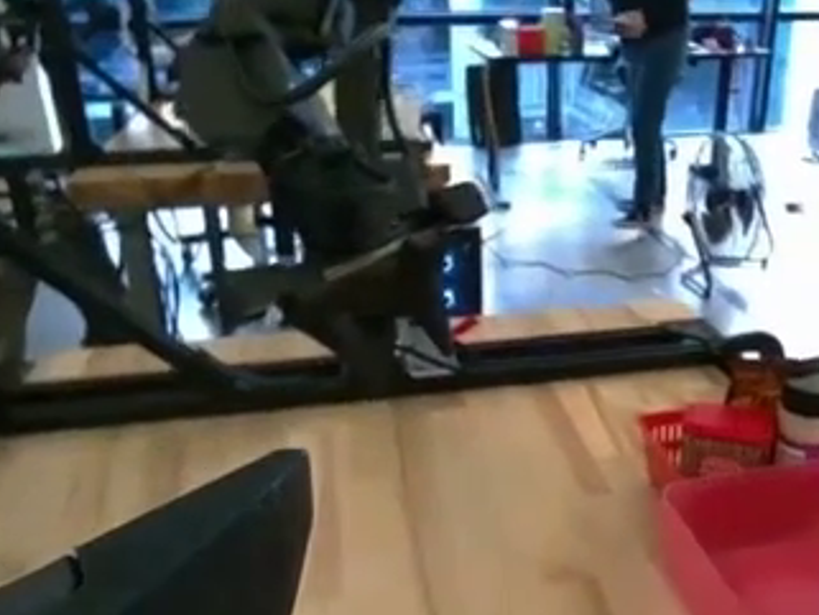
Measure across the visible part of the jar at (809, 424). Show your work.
Actual size: about 6.3 cm
Edge pixels: (807, 459), (812, 375)
Size in the image = sqrt((812 - 807)^2 + (459 - 375)^2) = 84 px
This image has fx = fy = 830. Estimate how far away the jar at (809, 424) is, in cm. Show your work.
Depth = focal length * actual size / size in the image = 830 * 6.3 / 84 = 62.2 cm
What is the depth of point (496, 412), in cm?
80.9
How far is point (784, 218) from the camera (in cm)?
424.6
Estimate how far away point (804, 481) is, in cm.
61.5
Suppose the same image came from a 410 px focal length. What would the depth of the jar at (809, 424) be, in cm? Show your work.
Depth = focal length * actual size / size in the image = 410 * 6.3 / 84 = 30.8 cm
